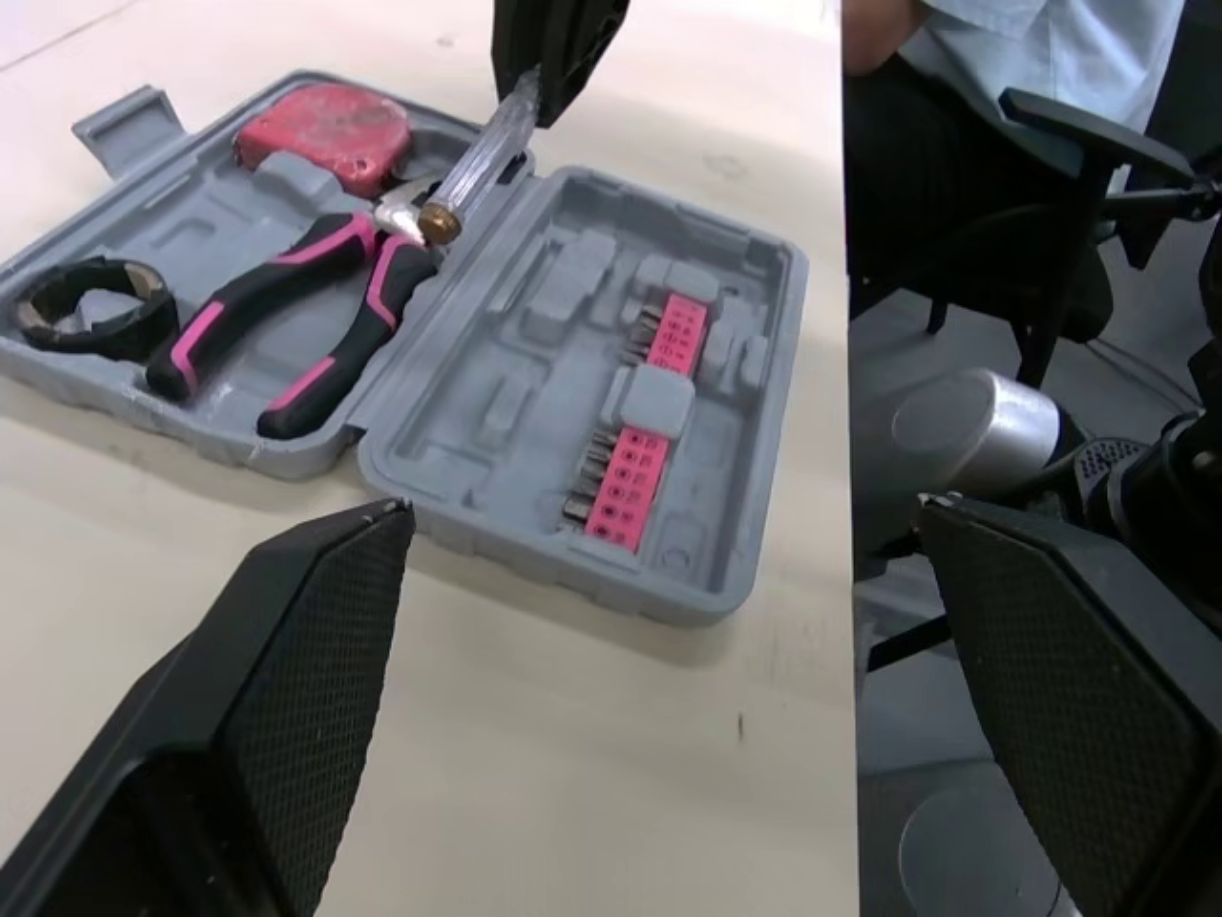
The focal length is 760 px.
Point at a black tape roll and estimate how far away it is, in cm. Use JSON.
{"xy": [86, 306], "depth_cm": 23.4}
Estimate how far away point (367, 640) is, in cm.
8.5
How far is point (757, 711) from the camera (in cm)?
20.4
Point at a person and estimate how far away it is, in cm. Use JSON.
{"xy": [1011, 79], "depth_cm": 85.1}
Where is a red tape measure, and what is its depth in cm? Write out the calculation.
Pixel: (325, 144)
Opposite edges: (257, 114), (407, 154)
Span in the image = √((407 - 257)² + (154 - 114)²) = 155 px
Actual span ≈ 6.1 cm
Distance = focal length · actual span / span in the image = 760 · 6.1 / 155 = 29.9 cm
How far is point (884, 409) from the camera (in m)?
0.453
